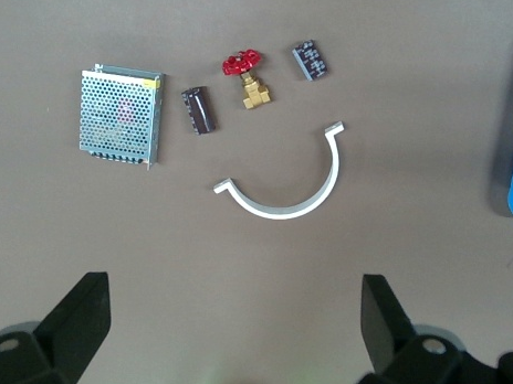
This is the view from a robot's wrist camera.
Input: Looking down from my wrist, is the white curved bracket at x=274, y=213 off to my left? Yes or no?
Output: No
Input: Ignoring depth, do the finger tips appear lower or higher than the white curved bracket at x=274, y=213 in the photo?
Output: Lower
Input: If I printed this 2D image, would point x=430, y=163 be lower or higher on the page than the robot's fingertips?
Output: Higher
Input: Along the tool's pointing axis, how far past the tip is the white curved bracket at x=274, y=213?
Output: Around 437 millimeters
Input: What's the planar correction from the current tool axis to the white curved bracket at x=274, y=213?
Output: Right by 27 millimeters, down by 86 millimeters
